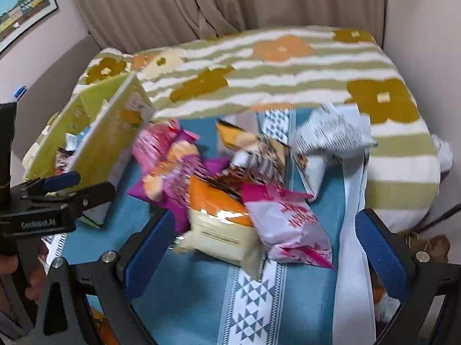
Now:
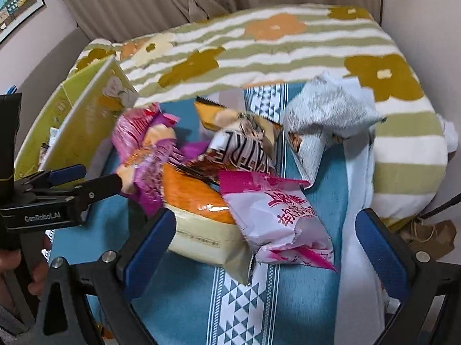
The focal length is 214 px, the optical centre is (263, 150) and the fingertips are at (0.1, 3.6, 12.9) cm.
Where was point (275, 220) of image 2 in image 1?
[286, 223]
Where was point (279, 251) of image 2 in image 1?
[289, 248]
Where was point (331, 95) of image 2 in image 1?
[333, 124]
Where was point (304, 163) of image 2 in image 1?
[309, 179]
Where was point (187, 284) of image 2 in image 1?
[205, 280]
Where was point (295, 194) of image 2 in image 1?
[301, 205]
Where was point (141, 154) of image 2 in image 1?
[167, 167]
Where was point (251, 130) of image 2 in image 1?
[266, 151]
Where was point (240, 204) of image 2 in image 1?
[258, 210]
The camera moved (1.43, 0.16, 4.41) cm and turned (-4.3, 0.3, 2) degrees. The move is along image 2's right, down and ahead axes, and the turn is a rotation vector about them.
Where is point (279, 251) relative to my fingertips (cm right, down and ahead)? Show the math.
In image 1: (289, 248)
Lens distortion: too large to triangulate
Estimated depth ~ 15.6 cm
Right of the camera ~ 1.2 cm
Down from the camera ~ 8.0 cm
From the fingertips = (right, down, depth) - fingertips = (1.2, 8.0, 15.6) - (0.1, 3.6, 12.9) = (1.1, 4.4, 2.7) cm
Between the fingers? no
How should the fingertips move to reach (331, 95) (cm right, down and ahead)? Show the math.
In image 1: (333, 124)
Lens distortion: too large to triangulate
Estimated depth ~ 19.7 cm
Right of the camera ~ 6.7 cm
Down from the camera ~ -5.4 cm
From the fingertips = (right, down, depth) - fingertips = (6.7, -5.4, 19.7) - (0.1, 3.6, 12.9) = (6.6, -9.0, 6.8) cm
Between the fingers? no
